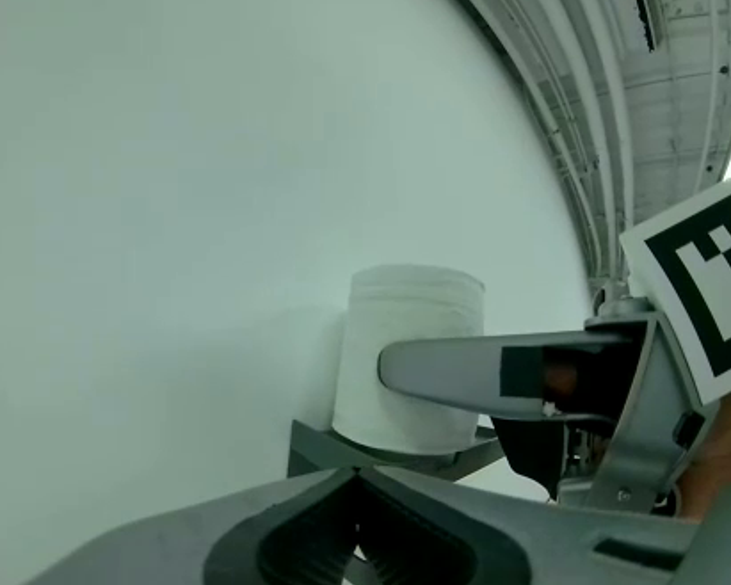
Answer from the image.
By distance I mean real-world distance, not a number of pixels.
I'm wondering how far the spot at pixel 269,409 is from the spot at pixel 376,251.
Roughly 16.3 centimeters
What's the distance to the spot at pixel 269,409 from the camera position?
Roughly 15.9 centimeters
Estimate how far from the lens the spot at pixel 306,232 is.
Roughly 19.9 centimeters
